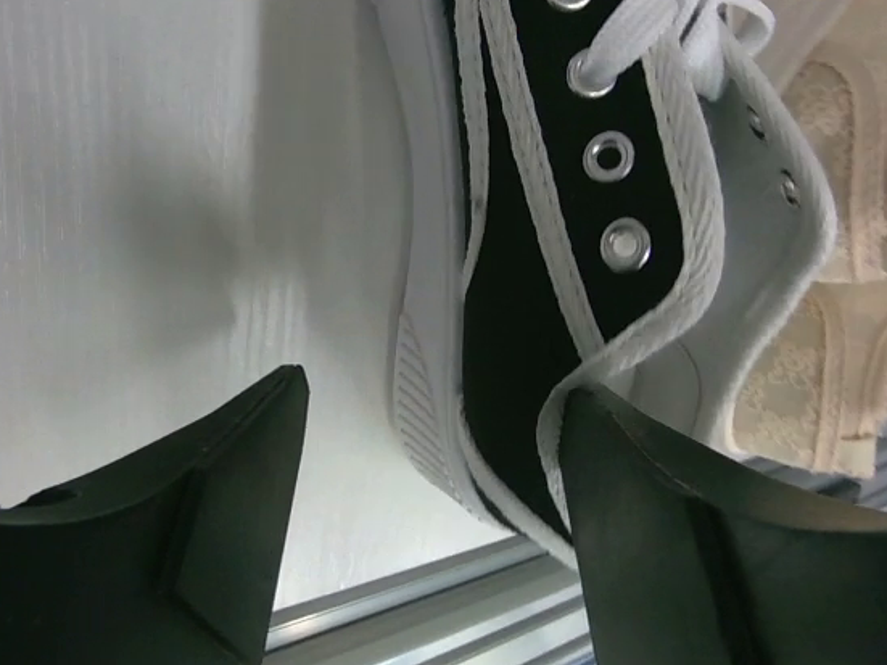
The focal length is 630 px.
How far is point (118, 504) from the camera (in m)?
0.070
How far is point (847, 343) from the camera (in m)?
0.218
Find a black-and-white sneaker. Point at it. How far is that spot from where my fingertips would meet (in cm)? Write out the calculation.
Where the fingertips would meet: pixel (426, 380), depth ≈ 14.9 cm
Black-and-white sneaker: pixel (618, 232), depth ≈ 11.4 cm
Ahead = object depth − fingertip depth = 11.4 − 14.9 = -3.5 cm
Right of the fingertips ≈ 3.5 cm
Down from the fingertips ≈ -3.1 cm
Distance = √(ahead² + right² + down²) = √((-3.5)² + 3.5² + (-3.1)²) = 5.8 cm
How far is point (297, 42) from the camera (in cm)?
14.6
